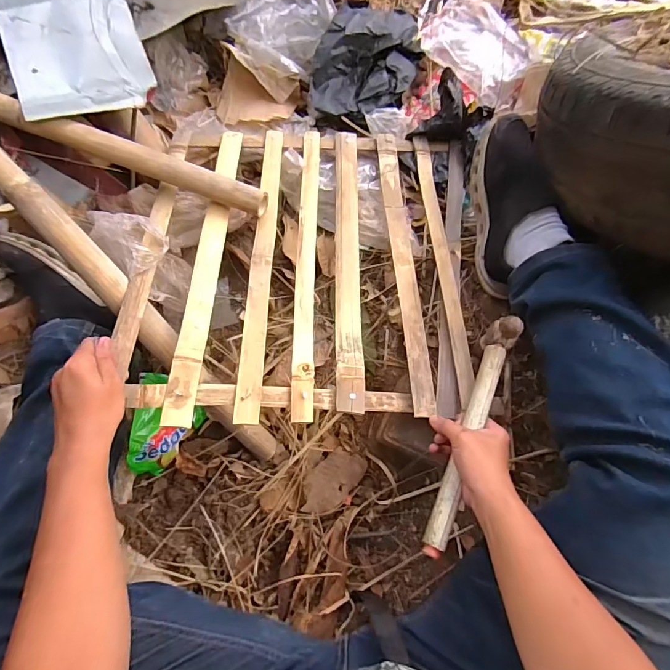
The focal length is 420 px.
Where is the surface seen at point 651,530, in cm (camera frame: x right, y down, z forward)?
(27.3, 16.9, 36.9)

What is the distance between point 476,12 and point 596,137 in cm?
49.6

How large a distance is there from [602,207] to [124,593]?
0.67m

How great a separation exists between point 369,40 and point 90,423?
0.79m

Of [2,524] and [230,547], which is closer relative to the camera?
[2,524]

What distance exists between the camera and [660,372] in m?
0.45

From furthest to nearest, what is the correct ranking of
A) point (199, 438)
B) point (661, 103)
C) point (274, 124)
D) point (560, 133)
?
point (274, 124) > point (199, 438) > point (560, 133) > point (661, 103)

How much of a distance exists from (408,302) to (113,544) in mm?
448

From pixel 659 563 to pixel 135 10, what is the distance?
1039mm

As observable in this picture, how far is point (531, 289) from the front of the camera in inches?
22.55

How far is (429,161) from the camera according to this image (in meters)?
0.75

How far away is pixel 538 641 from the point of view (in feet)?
1.16

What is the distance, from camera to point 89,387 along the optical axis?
43.0 centimetres

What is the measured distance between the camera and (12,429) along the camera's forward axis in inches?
21.17

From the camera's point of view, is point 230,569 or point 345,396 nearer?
point 345,396

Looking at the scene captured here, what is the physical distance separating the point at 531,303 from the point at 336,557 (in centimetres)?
43.0

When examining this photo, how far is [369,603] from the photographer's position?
48.1 cm

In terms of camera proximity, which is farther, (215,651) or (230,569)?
(230,569)

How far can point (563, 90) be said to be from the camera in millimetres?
548

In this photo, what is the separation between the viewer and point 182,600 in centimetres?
49.5

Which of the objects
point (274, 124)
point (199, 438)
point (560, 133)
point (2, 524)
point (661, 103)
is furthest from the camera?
point (274, 124)

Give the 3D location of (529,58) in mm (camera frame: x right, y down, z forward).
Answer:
(369, -525, 806)

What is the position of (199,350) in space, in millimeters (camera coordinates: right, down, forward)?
(-170, 19, 521)
